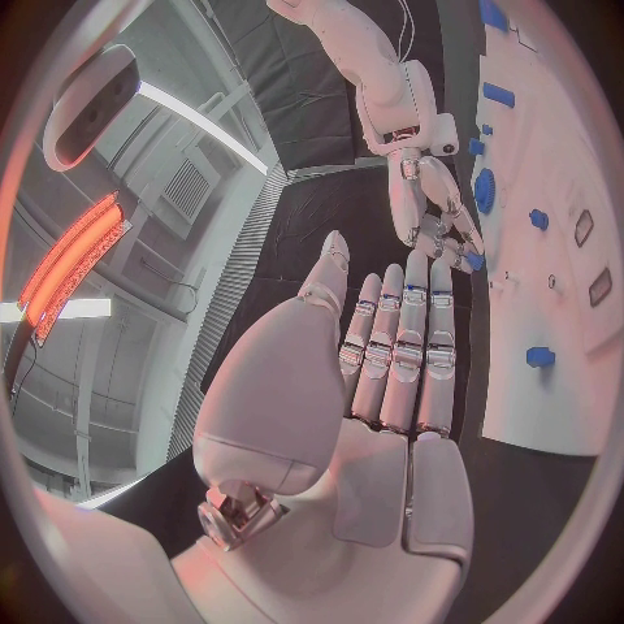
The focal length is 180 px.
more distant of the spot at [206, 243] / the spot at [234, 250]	the spot at [206, 243]
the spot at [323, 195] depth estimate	3.7 feet
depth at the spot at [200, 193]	5.7 feet
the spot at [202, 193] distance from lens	5.8 feet
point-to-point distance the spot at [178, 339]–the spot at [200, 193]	4.7 feet
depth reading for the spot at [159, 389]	5.1 feet
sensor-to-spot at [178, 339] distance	5.2 feet
